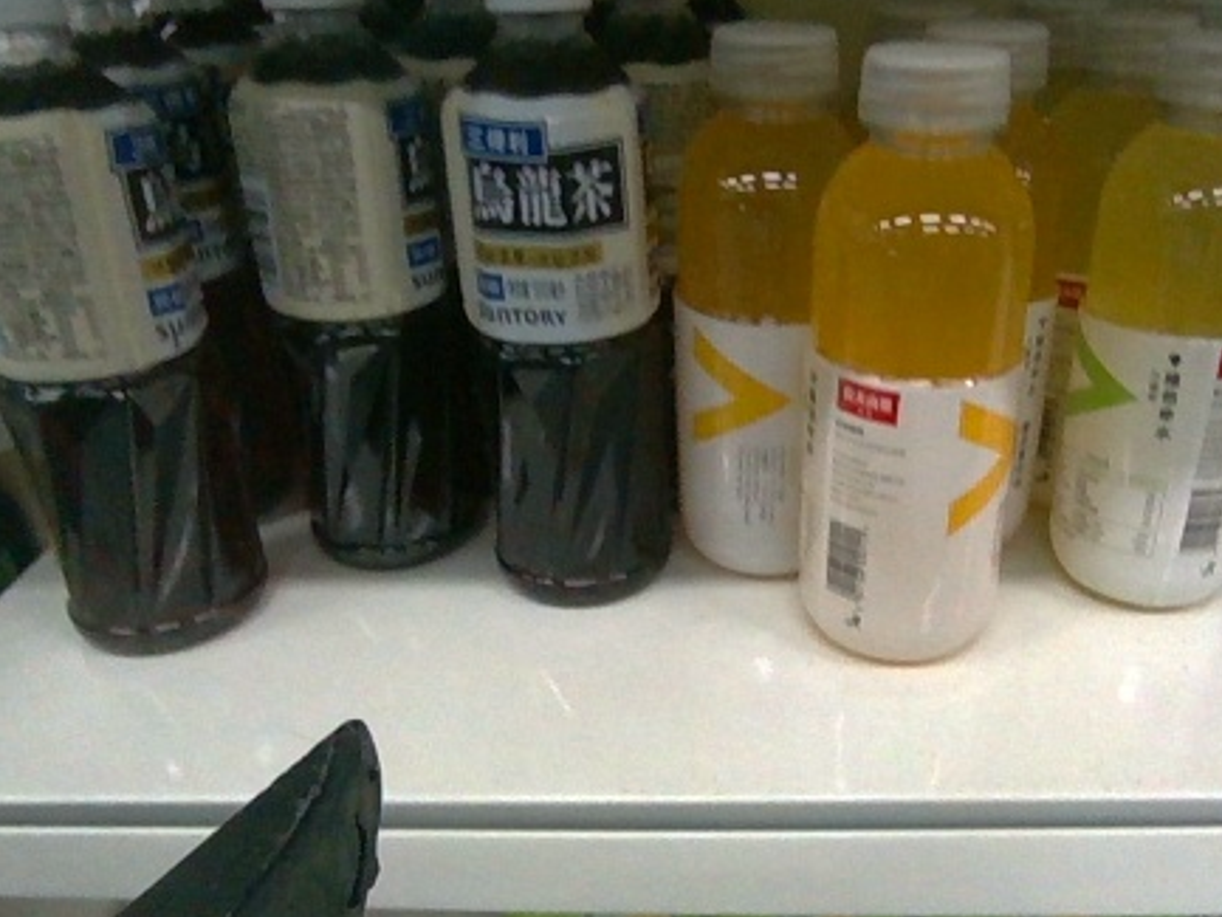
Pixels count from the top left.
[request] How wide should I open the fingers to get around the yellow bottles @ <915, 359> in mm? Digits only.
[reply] 60
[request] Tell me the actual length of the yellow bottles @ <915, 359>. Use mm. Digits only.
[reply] 186
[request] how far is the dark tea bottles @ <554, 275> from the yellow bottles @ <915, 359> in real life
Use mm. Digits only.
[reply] 110
